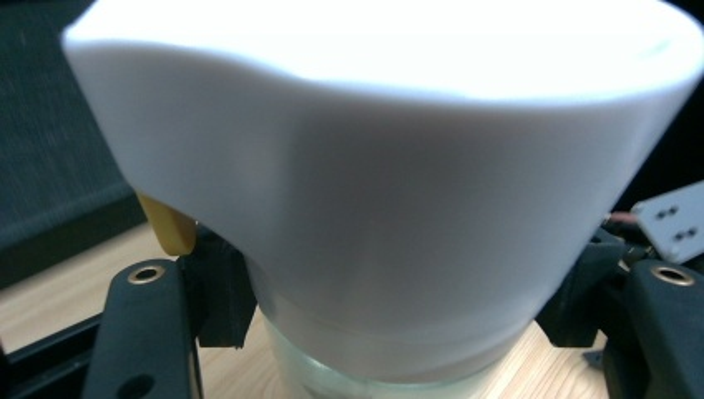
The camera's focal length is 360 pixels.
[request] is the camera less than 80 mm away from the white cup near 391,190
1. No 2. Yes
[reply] 2.
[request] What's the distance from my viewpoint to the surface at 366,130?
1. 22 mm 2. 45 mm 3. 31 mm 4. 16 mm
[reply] 2.
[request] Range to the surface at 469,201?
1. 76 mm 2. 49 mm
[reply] 2.
